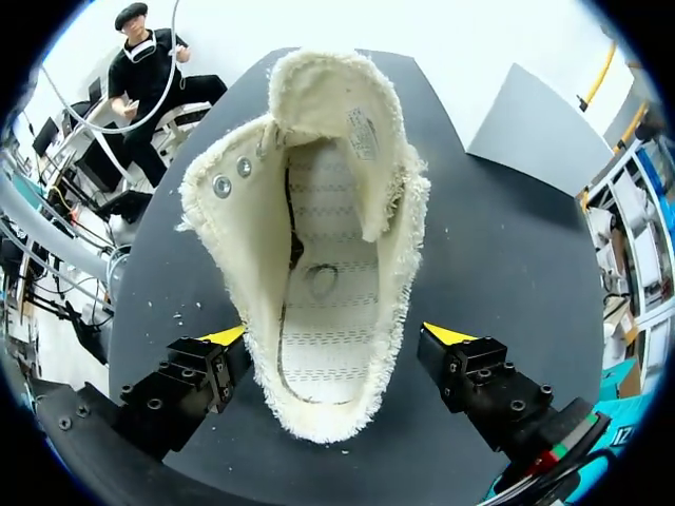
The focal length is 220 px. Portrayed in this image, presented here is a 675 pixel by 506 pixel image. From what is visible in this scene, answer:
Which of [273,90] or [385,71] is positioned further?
[385,71]

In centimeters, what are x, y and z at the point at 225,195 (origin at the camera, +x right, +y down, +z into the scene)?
(-5.2, -2.5, 8.9)

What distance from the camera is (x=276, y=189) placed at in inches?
5.50

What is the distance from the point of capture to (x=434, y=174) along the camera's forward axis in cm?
20.8

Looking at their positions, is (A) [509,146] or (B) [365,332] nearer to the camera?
(B) [365,332]

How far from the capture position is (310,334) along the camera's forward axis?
0.14m

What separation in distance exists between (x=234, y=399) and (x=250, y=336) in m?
0.08

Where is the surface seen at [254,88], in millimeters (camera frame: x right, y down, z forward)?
(-141, -272, 279)

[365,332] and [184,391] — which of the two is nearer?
[184,391]

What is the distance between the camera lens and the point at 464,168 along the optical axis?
217mm

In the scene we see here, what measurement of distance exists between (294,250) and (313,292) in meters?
0.03

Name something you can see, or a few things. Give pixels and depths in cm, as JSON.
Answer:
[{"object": "shoe", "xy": [327, 264], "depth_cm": 15.6}]

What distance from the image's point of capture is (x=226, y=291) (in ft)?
0.50

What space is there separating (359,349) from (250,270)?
8.2 cm

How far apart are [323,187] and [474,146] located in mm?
198

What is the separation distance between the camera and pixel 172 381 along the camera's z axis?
0.157ft

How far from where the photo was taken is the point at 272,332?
11.7 centimetres

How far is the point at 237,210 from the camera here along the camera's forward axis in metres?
0.10
